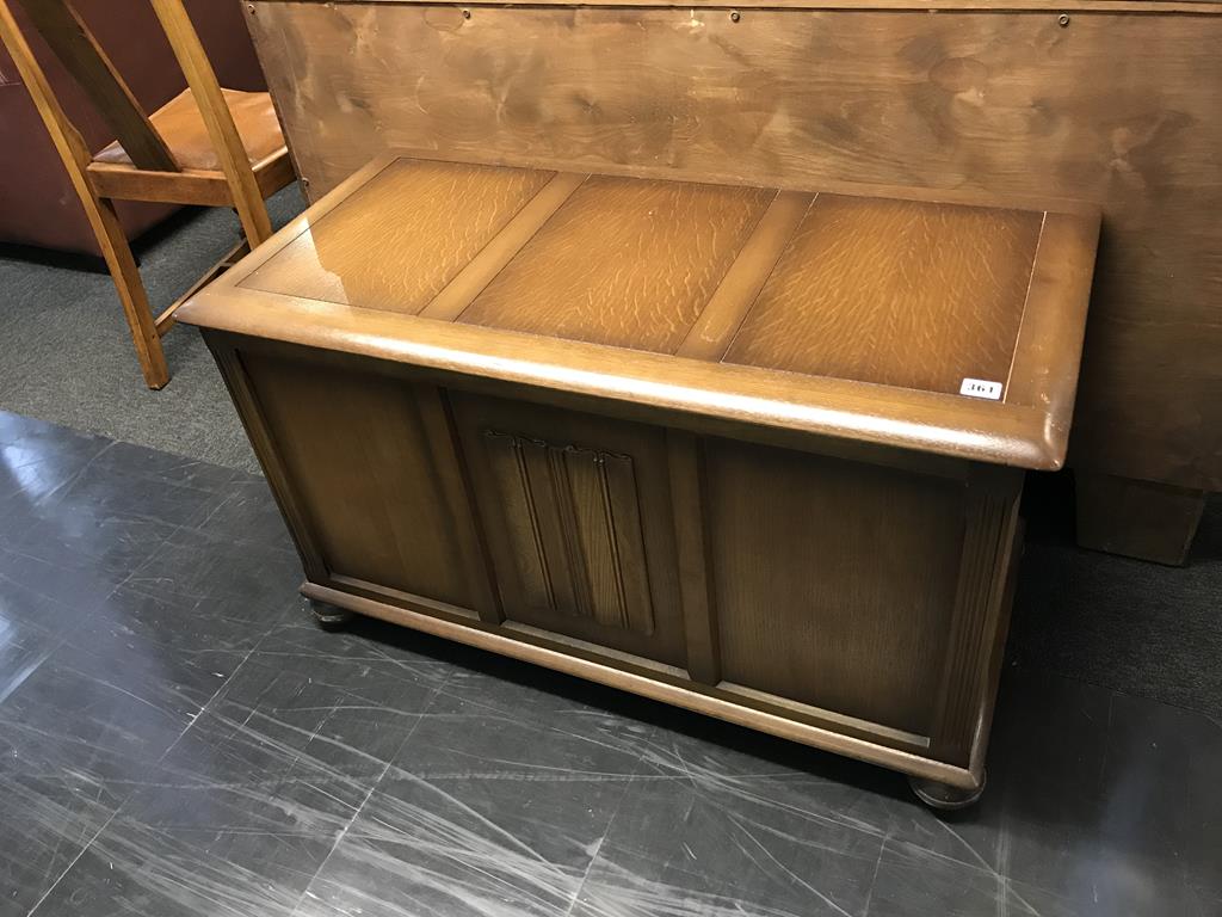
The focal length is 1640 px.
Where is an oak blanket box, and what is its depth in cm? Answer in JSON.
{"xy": [671, 435], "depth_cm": 158.1}
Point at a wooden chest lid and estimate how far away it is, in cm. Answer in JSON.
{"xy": [692, 302], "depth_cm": 162.9}
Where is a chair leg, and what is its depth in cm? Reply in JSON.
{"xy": [133, 296], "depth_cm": 251.2}
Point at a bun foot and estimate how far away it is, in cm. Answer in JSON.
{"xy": [945, 794], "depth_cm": 171.4}
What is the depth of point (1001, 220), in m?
1.690
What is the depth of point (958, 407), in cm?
145.6
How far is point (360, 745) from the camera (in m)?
1.892
